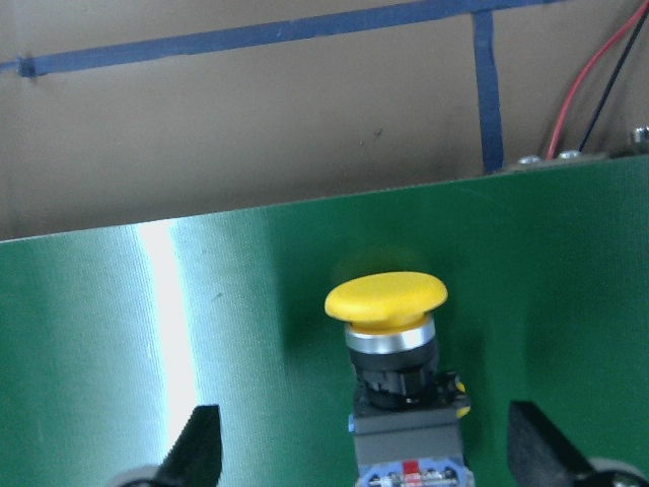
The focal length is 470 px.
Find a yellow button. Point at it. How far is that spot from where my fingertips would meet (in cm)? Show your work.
Where the fingertips would meet: at (361, 413), depth ≈ 16.0 cm
Yellow button: at (390, 301), depth ≈ 15.2 cm
Ahead = object depth - fingertip depth = 15.2 - 16.0 = -0.8 cm
Right of the fingertips ≈ 0.9 cm
Down from the fingertips ≈ -3.9 cm
Distance = √(ahead² + right² + down²) = √((-0.8)² + 0.9² + (-3.9)²) = 4.1 cm
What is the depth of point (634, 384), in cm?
16.9
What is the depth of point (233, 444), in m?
0.14
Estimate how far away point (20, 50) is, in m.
0.25
